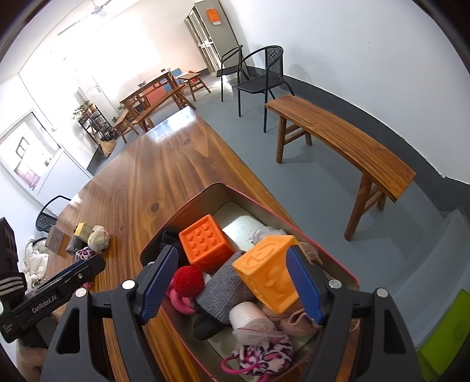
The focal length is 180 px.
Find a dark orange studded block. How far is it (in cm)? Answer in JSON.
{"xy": [206, 244], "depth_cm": 22.1}
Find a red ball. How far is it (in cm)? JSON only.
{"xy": [188, 281], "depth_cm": 19.3}
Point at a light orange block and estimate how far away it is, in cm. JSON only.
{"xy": [269, 278], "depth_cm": 14.6}
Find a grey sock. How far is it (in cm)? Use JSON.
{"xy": [222, 294], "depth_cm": 18.3}
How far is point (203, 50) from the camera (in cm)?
287.2
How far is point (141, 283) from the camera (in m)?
0.075
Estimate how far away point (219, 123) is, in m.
1.965
